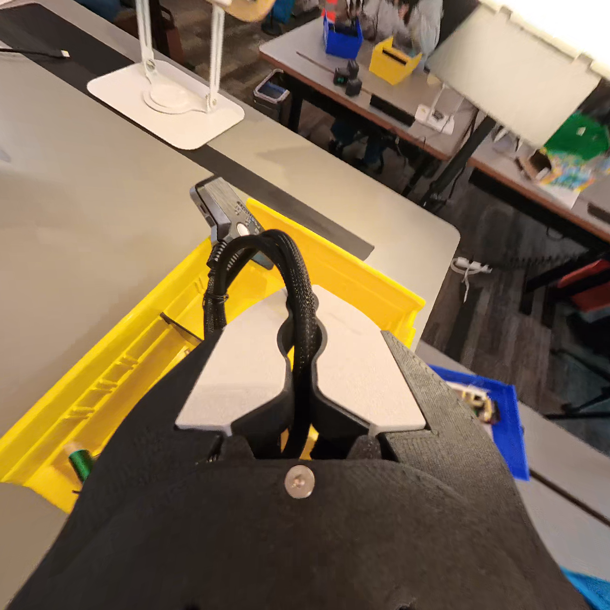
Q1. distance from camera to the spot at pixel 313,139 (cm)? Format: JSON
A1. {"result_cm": 229.3}

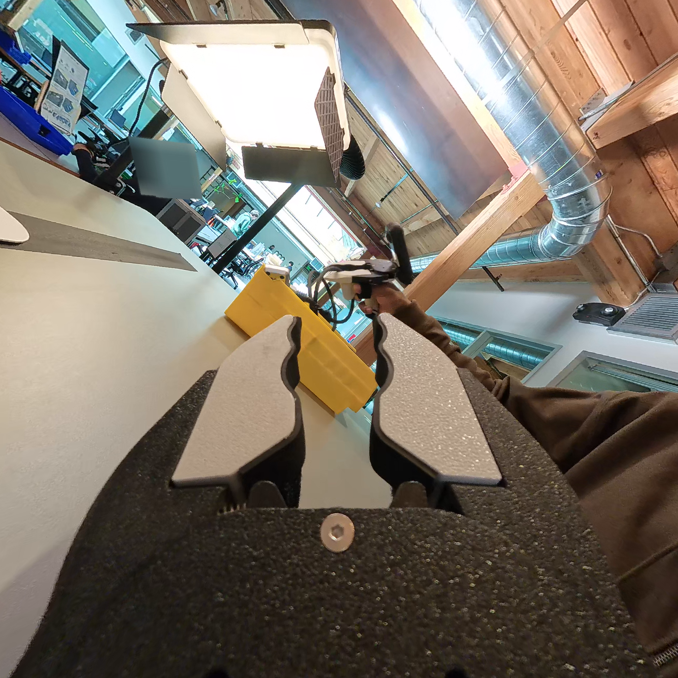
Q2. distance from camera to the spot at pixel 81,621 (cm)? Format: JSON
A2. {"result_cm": 4.3}

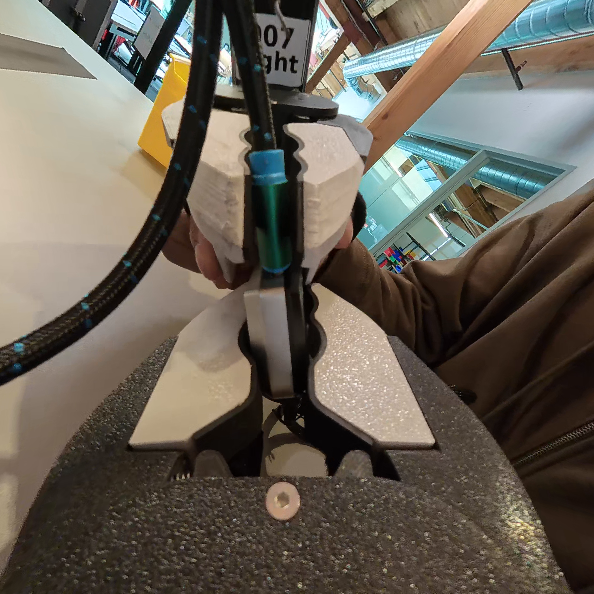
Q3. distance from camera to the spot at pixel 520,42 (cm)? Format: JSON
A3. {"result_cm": 200.2}

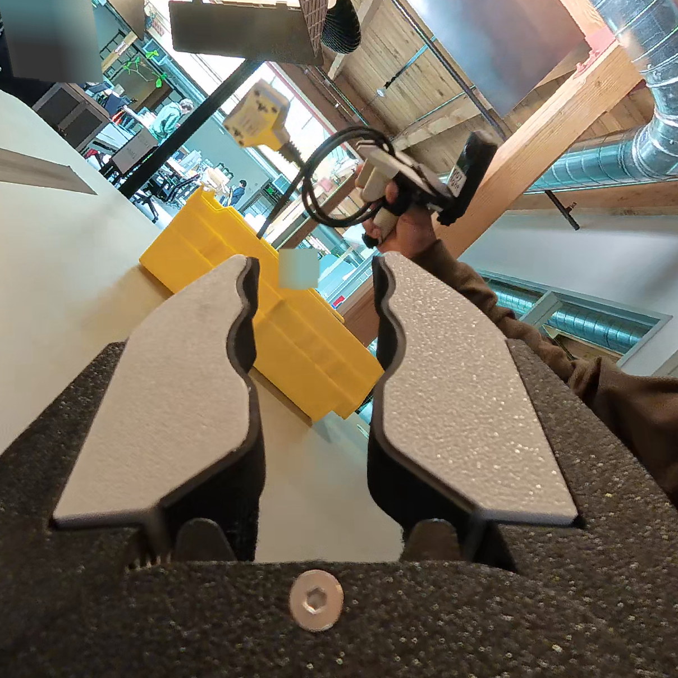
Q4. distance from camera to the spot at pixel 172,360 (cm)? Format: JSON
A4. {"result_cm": 8.8}

